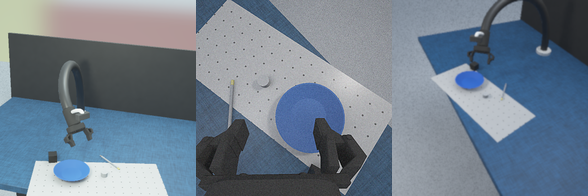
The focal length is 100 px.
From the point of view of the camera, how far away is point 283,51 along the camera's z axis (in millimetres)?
253

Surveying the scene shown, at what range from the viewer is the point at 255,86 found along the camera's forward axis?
0.239 metres

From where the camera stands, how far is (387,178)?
0.724 feet

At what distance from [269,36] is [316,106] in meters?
0.214

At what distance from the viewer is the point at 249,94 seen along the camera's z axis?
236mm

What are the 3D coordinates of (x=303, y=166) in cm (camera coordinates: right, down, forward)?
(1.9, 14.8, 21.9)

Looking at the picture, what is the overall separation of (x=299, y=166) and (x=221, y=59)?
1.035ft

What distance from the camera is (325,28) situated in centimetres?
131.3

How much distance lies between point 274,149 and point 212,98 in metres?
0.191

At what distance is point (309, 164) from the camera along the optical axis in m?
0.220

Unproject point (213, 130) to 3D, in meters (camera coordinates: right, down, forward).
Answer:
(-0.186, 0.075, 0.224)

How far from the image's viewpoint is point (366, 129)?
0.763ft

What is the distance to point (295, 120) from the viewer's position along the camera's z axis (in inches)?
8.95

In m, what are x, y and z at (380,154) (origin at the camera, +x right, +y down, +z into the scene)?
(0.185, 0.122, 0.226)

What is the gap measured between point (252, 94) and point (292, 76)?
0.344 feet

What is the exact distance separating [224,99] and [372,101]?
13.72 inches

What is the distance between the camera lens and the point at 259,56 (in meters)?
0.250

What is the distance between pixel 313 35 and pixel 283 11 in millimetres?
527
